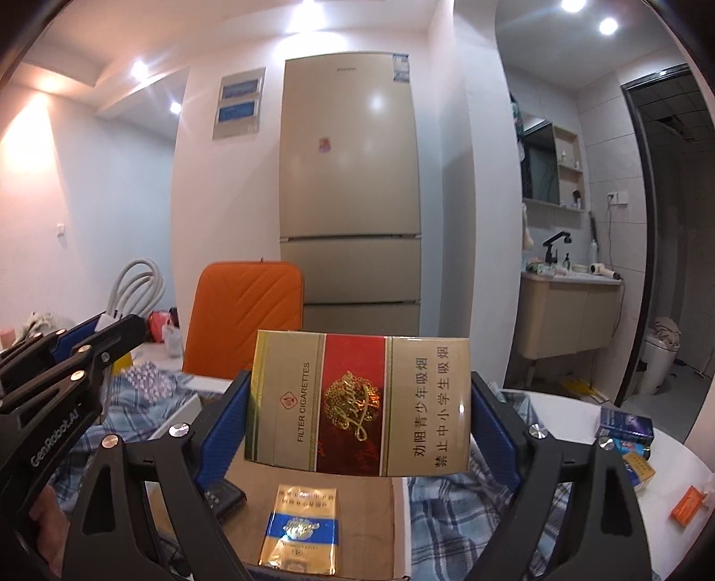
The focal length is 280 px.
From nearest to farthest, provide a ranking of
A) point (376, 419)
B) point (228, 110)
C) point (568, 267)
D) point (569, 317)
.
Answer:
1. point (376, 419)
2. point (569, 317)
3. point (228, 110)
4. point (568, 267)

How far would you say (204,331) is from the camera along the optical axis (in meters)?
0.63

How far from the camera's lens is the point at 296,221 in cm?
96.4

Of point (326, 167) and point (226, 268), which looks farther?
point (326, 167)

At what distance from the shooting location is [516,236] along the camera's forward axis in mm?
1034

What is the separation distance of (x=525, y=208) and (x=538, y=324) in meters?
0.55

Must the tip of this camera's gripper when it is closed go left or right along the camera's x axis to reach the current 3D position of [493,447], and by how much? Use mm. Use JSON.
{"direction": "right", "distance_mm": 44}

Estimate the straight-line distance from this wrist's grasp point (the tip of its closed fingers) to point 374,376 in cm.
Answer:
3.0

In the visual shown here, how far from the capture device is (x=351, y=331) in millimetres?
1046

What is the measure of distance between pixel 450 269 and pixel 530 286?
1.422 ft

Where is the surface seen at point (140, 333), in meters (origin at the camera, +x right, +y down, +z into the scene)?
(-0.131, 0.021, 0.127)

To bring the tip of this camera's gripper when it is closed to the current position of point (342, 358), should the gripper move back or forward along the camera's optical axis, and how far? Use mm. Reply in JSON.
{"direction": "back", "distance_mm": 25}

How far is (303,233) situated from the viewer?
3.193ft

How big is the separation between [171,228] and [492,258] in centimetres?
187.1

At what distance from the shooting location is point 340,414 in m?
0.10

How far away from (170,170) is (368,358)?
3809 mm

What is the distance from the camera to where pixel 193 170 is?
139.1 cm

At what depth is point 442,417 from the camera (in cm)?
9.3

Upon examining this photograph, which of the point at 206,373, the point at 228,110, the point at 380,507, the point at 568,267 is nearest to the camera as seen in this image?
the point at 380,507

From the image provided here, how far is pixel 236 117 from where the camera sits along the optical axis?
1317mm

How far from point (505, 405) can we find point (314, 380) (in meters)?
0.07

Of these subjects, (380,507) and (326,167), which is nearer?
(380,507)

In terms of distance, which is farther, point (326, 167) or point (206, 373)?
point (326, 167)

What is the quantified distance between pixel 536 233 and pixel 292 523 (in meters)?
1.85

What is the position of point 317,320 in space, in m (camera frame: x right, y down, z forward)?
(-0.150, 0.082, 1.039)

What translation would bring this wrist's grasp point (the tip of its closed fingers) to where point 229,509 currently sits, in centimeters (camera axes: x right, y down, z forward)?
(-10.6, 13.6, 2.8)

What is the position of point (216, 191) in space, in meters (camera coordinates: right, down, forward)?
(-0.849, -0.656, 1.425)
